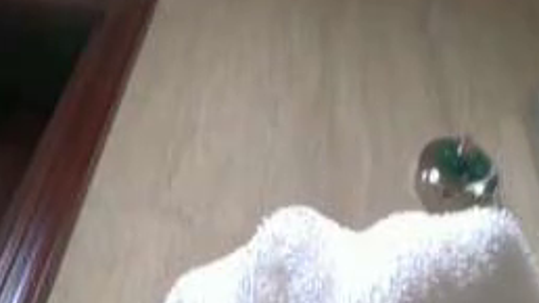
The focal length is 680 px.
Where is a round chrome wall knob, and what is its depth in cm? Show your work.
Pixel: (458, 172)
Endpoints: (416, 174), (496, 174)
Apparent size = 496 - 416 = 80 px
Actual size: about 8.9 cm
Depth = focal length * actual size / apparent size = 680 * 8.9 / 80 = 75.7 cm
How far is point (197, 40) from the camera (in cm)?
96.2
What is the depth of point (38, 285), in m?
0.635
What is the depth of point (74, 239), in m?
0.698
